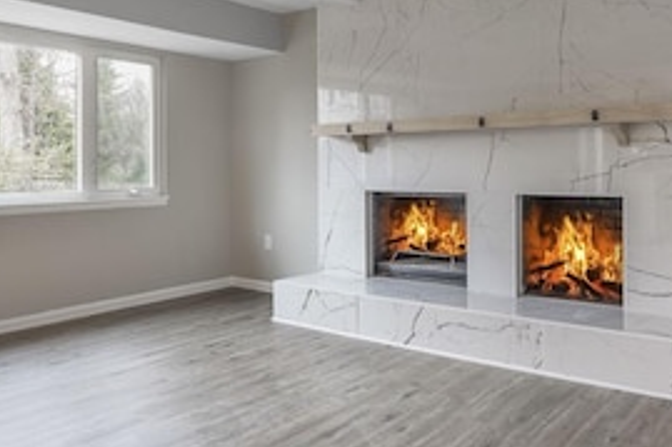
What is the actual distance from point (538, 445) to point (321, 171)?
9.49 feet

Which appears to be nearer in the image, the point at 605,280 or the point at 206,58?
the point at 605,280

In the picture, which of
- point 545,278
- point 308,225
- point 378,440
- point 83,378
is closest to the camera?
point 378,440

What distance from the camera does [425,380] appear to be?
3.63 m

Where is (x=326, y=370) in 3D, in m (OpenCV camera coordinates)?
(-0.06, 0.81, 3.77)

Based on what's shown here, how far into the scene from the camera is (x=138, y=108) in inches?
212

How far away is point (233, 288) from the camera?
6.13 metres

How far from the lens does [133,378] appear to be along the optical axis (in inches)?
142

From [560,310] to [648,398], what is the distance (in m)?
0.70

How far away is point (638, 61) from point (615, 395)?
185 centimetres

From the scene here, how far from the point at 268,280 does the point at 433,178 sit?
2048mm

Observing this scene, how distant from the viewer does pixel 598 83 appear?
3.92 metres

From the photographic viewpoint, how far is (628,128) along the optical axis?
3.86m

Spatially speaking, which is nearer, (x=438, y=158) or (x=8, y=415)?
(x=8, y=415)

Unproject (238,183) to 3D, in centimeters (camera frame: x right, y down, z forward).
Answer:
(-93, -40, 614)

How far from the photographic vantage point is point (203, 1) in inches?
190

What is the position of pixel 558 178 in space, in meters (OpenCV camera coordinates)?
(1.37, -0.30, 4.12)

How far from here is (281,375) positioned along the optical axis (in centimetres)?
368

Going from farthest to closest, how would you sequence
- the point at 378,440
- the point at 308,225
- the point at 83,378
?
the point at 308,225
the point at 83,378
the point at 378,440

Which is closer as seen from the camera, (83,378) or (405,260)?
(83,378)

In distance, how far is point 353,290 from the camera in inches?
180

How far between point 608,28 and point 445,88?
110 cm

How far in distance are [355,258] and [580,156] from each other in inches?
71.8
